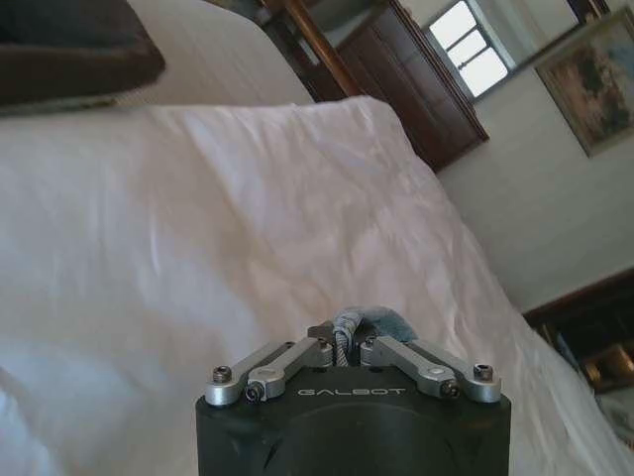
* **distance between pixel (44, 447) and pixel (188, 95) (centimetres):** 68.4
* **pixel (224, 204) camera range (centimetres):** 32.9
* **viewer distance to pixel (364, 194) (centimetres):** 66.8
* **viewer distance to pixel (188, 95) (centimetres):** 72.9
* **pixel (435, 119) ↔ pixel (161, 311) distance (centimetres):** 277.7
